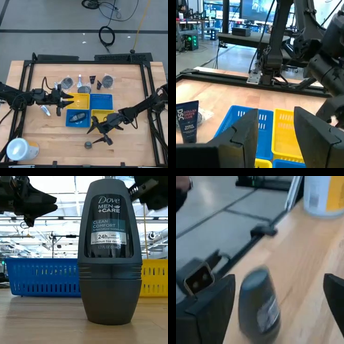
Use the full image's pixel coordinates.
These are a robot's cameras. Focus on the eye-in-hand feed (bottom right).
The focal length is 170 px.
Going 4.2 cm along the direction the fingers point: short of the bottle at pixel (259,304) still? Return a boolean.
False
What's the depth of the large white-topped yellow cylinder at pixel (329,185) in this frame in cm?
Somewhere near 35.4 cm.
Determine the lateral and vertical displacement of the end effector required to align it with the large white-topped yellow cylinder at pixel (329,185) in the tool frame. [cm]
Go 13.1 cm to the right and 6.6 cm up.
You're trying to reach the bottle at pixel (259,304). Move left or right?
For the bottle at pixel (259,304), it's left.
